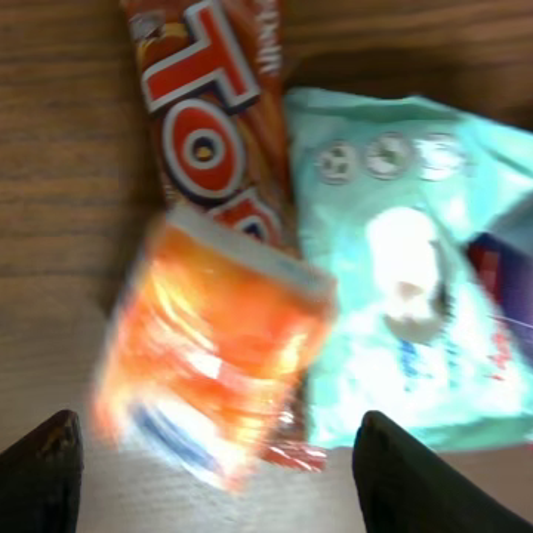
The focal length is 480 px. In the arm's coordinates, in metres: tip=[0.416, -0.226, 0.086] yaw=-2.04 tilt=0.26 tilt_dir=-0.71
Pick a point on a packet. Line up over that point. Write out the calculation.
Packet: at (224, 313)
Going straight down, the gripper lands at: (205, 378)
Gap right in the picture ~ 0.005 m
Gap up in the picture ~ 0.017 m
Picture right, in the arm's axes = (cos(yaw), sin(yaw)) = (cos(-2.04), sin(-2.04)) = (-0.452, -0.892)
Picture up, in the arm's axes = (-sin(yaw), cos(yaw)) = (0.892, -0.452)
Move = gap right * picture right + gap up * picture up = 0.005 * (-0.452, -0.892) + 0.017 * (0.892, -0.452) = (0.013, -0.012) m
Target = tip + move = (0.416, -0.226) + (0.013, -0.012) = (0.429, -0.238) m
Length of the move = sqrt(0.013**2 + (-0.012)**2) = 0.018 m
Lined up to begin with (within 0.02 m)? 0.018 < 0.02, so yes
